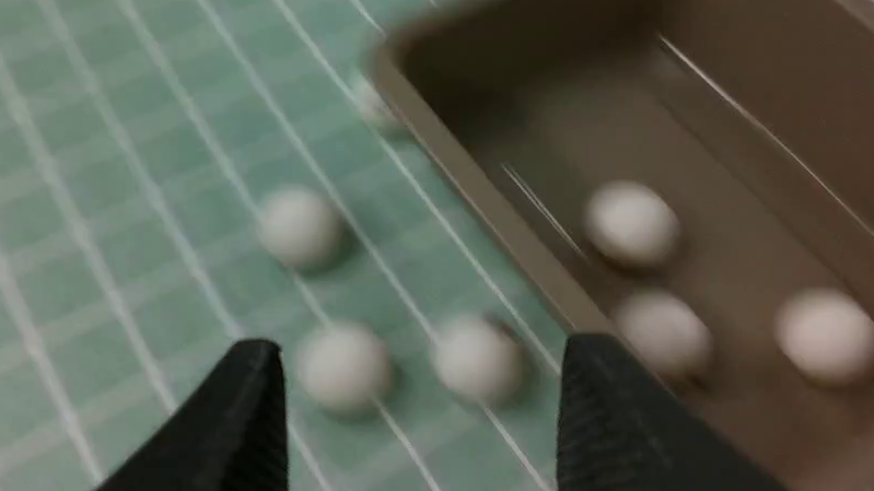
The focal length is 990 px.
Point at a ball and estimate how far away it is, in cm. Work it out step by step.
Location: (825, 328)
Edges: (797, 368), (859, 306)
Size in the image = √((859 − 797)² + (368 − 306)²) = 88 px
Actual size ≈ 4.0 cm
Depth = focal length × actual size ÷ size in the image = 990 × 4.0 ÷ 88 = 45.0 cm
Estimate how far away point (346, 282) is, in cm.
47.5
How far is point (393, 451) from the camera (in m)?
0.434
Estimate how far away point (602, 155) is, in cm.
51.9
